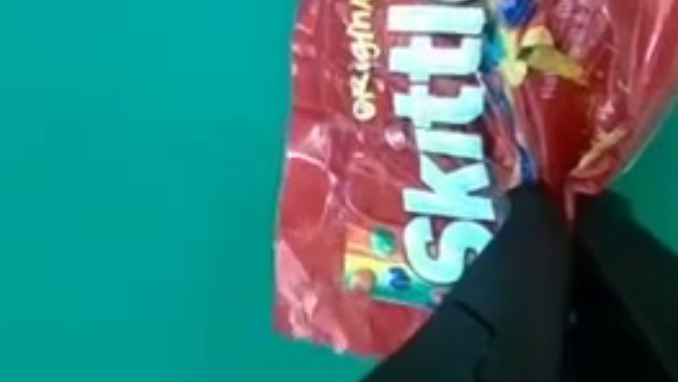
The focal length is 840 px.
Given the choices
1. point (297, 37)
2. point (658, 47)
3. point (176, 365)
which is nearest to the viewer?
point (658, 47)

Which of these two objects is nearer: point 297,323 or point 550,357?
point 550,357

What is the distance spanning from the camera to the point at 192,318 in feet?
0.443

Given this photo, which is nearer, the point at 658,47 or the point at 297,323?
the point at 658,47

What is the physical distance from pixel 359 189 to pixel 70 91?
0.167 ft

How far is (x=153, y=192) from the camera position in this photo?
5.29 inches

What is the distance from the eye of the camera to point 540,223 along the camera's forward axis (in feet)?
0.310

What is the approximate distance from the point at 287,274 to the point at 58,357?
1.66 inches

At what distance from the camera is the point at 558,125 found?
0.100 m

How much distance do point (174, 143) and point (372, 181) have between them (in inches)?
1.41

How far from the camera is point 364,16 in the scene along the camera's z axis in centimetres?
10.9

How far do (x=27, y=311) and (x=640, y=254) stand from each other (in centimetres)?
9.8

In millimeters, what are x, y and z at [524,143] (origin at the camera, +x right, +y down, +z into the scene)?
(23, -6, 102)

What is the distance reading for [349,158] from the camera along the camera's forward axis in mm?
115

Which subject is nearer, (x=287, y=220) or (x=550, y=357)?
(x=550, y=357)

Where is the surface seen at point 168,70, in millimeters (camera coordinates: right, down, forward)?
(-26, -19, 132)

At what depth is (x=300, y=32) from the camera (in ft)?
0.380

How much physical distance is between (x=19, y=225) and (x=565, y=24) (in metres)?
0.091

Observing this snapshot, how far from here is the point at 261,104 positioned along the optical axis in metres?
0.129

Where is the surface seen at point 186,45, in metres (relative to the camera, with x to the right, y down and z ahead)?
(-0.023, -0.022, 0.131)

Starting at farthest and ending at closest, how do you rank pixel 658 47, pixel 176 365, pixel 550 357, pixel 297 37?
1. pixel 176 365
2. pixel 297 37
3. pixel 658 47
4. pixel 550 357

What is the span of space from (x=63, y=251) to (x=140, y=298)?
0.047 ft

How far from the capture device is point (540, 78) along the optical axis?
0.326 ft
